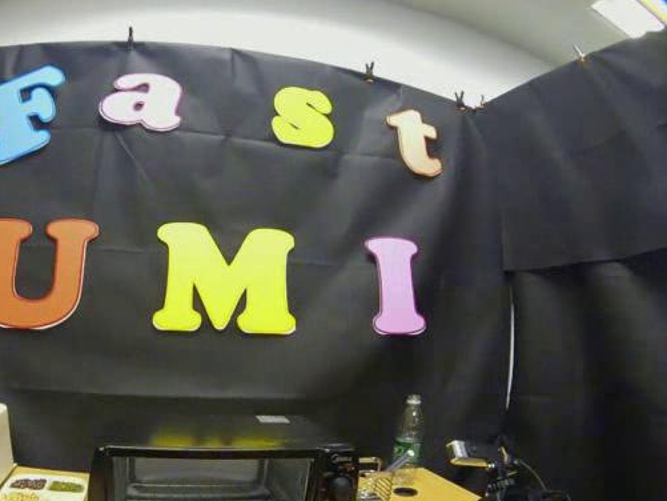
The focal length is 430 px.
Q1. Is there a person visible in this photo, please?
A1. No, there is no person visible.

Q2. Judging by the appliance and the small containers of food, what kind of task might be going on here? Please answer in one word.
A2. Cooking

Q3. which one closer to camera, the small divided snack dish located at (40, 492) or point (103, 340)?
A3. The small divided snack dish located at (40, 492)

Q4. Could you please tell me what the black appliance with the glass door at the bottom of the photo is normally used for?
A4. Heating or baking food

